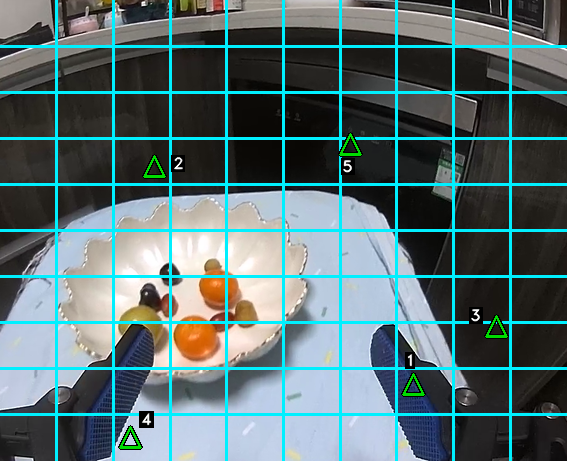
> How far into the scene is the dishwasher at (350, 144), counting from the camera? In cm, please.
61cm
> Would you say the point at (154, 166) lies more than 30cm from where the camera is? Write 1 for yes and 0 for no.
1
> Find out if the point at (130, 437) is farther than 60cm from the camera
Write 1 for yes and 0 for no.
0
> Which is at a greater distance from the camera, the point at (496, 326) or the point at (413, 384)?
the point at (496, 326)
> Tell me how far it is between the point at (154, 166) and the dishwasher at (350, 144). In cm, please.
47cm
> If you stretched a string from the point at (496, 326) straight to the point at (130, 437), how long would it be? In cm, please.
60cm
